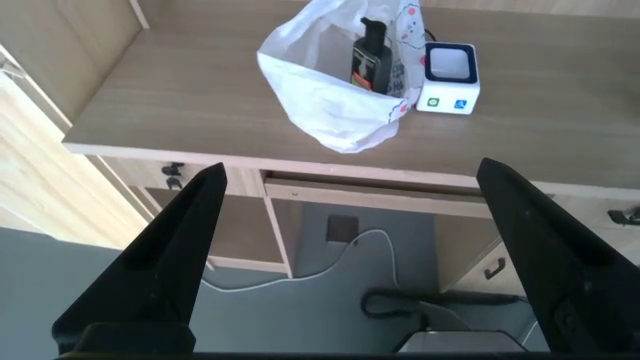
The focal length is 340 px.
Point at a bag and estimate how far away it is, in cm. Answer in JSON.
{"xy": [347, 115], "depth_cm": 47.7}
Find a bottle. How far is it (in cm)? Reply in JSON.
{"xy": [372, 60], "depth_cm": 50.7}
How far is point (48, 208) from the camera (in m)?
0.911
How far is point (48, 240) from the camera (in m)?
1.215
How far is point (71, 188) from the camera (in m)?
0.770
